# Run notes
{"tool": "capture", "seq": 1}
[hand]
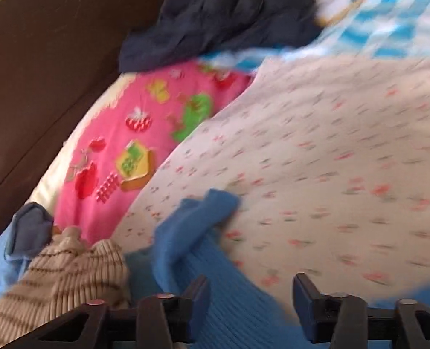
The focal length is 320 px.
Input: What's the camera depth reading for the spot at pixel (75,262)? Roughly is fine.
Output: From where the picture was taken, the spot at pixel (75,262) is about 30 cm away.
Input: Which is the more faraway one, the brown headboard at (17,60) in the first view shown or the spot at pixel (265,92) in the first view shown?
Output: Looking at the brown headboard at (17,60) in the first view shown and the spot at pixel (265,92) in the first view shown, the one further back is the brown headboard at (17,60) in the first view shown.
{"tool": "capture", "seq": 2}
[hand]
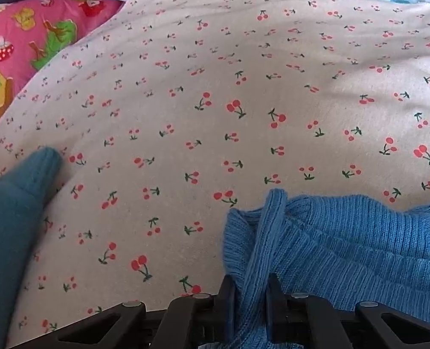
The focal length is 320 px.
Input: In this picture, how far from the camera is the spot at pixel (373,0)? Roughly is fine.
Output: The spot at pixel (373,0) has a depth from the camera of 35 cm.
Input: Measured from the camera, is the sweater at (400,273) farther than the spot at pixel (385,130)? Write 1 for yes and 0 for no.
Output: 0
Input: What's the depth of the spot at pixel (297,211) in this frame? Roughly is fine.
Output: In this image, the depth of the spot at pixel (297,211) is roughly 18 cm.
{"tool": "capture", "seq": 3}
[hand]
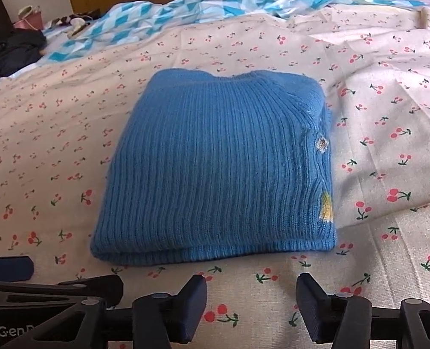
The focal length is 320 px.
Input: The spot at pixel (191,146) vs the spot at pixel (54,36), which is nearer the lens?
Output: Comparing the spot at pixel (191,146) with the spot at pixel (54,36), the nearer to the camera is the spot at pixel (191,146).
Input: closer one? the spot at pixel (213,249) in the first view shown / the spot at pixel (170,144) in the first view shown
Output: Between the spot at pixel (213,249) in the first view shown and the spot at pixel (170,144) in the first view shown, the one closer to the camera is the spot at pixel (213,249) in the first view shown.
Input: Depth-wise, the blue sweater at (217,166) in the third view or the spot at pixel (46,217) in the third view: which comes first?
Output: Weighing the blue sweater at (217,166) in the third view against the spot at pixel (46,217) in the third view for camera distance, the nearer is the blue sweater at (217,166) in the third view.
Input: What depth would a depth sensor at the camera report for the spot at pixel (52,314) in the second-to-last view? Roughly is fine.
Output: The scene depth at the spot at pixel (52,314) in the second-to-last view is 20 cm.
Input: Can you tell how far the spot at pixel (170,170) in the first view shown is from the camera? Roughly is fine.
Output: Measured from the camera, the spot at pixel (170,170) in the first view shown is 50 cm away.
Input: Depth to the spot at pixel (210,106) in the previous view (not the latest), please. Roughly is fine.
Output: Seen from the camera, the spot at pixel (210,106) in the previous view (not the latest) lies at a depth of 28 cm.
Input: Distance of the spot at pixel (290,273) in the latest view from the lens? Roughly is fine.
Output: The spot at pixel (290,273) in the latest view is at a depth of 18 cm.
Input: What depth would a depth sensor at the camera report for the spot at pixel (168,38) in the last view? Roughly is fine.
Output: From where the picture was taken, the spot at pixel (168,38) in the last view is about 56 cm away.
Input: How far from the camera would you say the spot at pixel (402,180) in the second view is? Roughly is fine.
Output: The spot at pixel (402,180) in the second view lies at roughly 20 cm from the camera.
